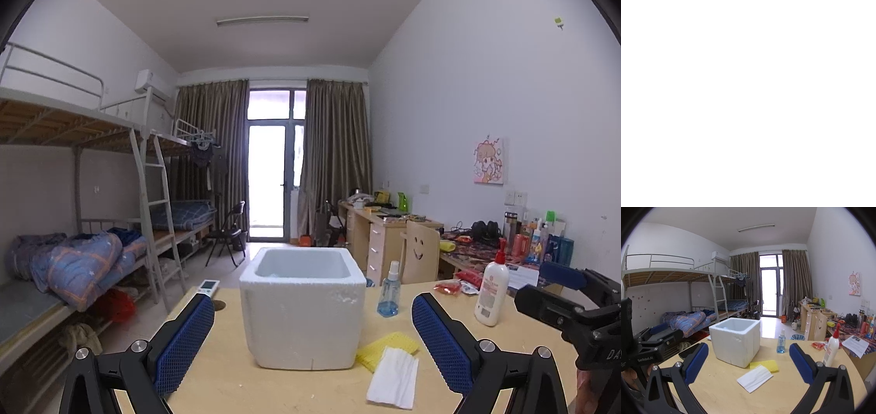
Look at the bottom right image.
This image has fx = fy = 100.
**How far is the white folded tissue at pixel (755,378) from me, looking through this camera?**
0.290 m

**Judge whether the blue spray bottle at pixel (781,342) lies more than 0.29 m away from the camera. Answer yes or no.**
Yes

**Is the white foam box at pixel (736,342) located more distant from the camera compared to the wooden table at pixel (724,394)? Answer yes or no.**
Yes

**How much distance lies between the yellow sponge cloth at pixel (768,364) and the wooden table at pixel (724,394), point to point?**
0.209 m

**Pixel (768,317) nearer to the lens than the yellow sponge cloth at pixel (768,364)? Answer yes or no.**
No

**distance camera pixel (711,290)**
3.204 m

**How distant is the white foam box at pixel (736,342) from the blue spray bottle at pixel (781,342)?**
0.231 m

